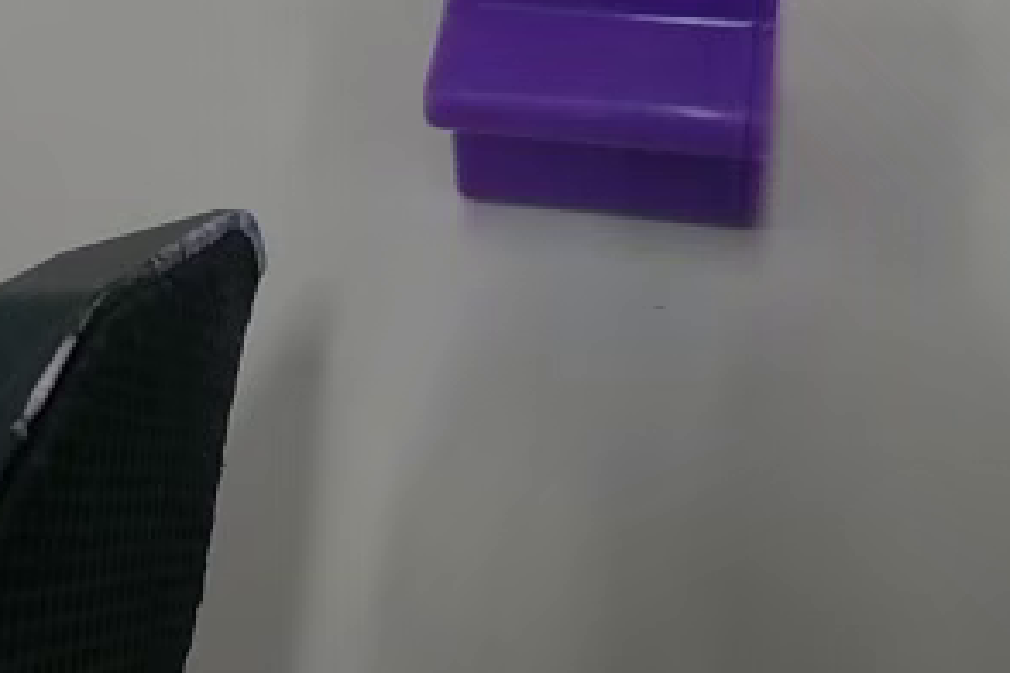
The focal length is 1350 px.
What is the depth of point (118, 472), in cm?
7.4
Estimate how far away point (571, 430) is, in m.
0.117
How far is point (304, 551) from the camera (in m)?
0.109
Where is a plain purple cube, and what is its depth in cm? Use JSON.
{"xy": [606, 49], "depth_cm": 12.1}
